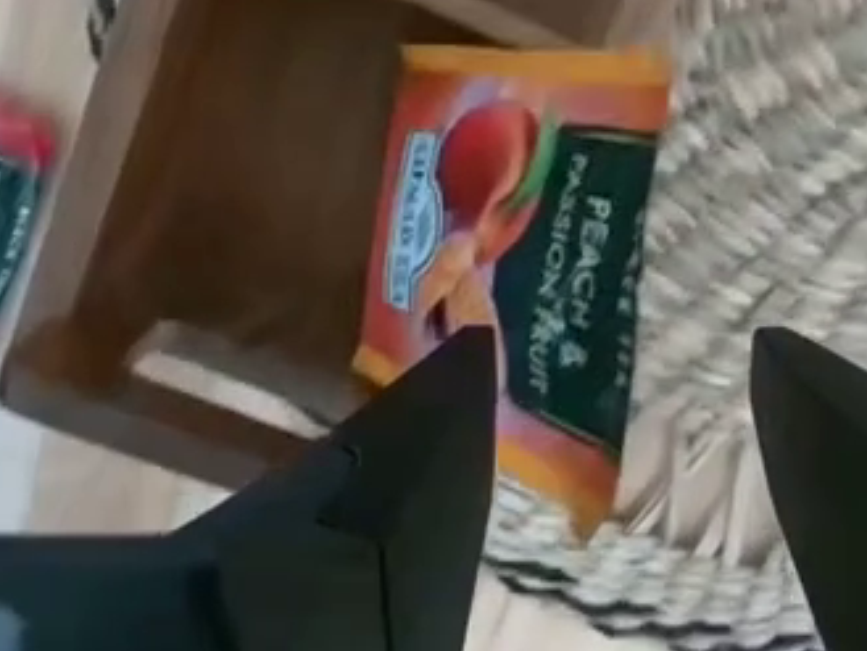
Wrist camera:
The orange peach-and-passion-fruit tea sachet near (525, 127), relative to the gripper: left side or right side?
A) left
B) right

A

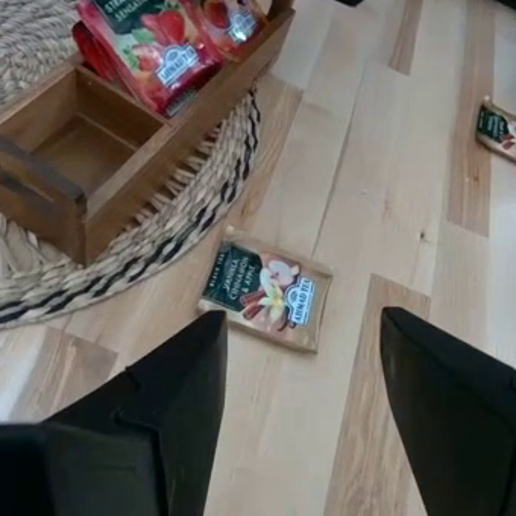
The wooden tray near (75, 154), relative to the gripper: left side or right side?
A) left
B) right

A

